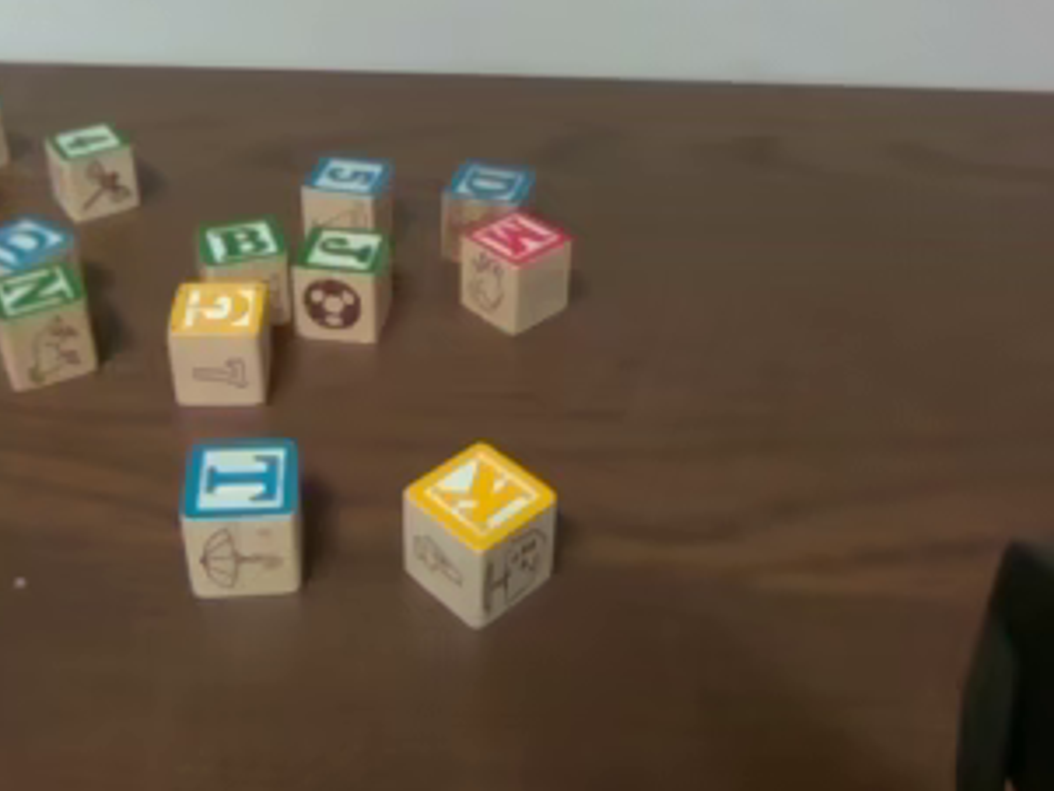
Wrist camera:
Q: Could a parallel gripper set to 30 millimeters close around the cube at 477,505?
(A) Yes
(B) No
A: (B) No
